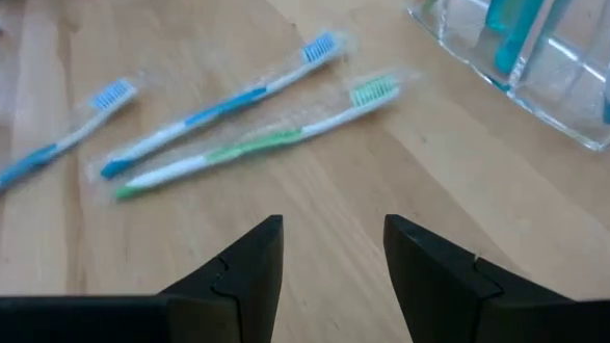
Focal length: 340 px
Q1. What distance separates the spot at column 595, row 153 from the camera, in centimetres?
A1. ~17.7cm

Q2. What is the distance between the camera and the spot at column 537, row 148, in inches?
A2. ~7.2in

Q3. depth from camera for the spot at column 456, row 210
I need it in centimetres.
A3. ~16.8cm

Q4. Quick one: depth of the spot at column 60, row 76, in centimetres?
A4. ~28.7cm

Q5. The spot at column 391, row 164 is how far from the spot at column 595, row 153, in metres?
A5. ~0.106m

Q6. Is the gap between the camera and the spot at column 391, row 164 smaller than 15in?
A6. Yes

